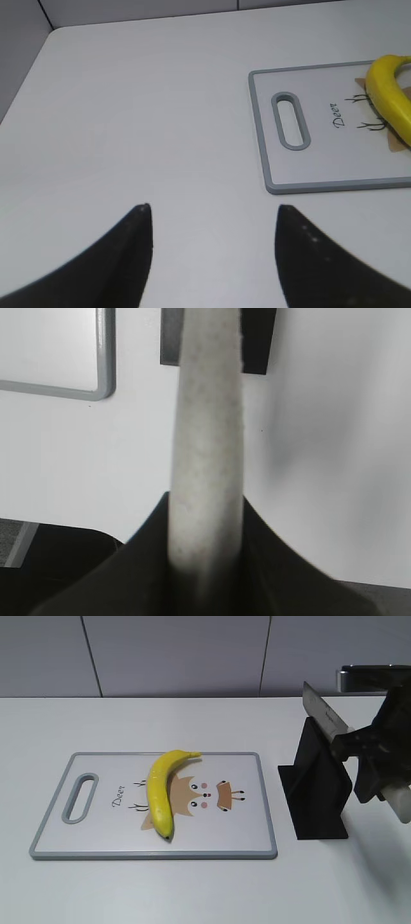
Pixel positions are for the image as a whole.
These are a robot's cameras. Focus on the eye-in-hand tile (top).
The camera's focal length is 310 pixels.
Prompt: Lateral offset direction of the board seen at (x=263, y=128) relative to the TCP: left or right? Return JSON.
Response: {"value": "right"}

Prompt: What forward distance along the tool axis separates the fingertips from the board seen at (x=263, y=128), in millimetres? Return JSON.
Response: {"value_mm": 312}

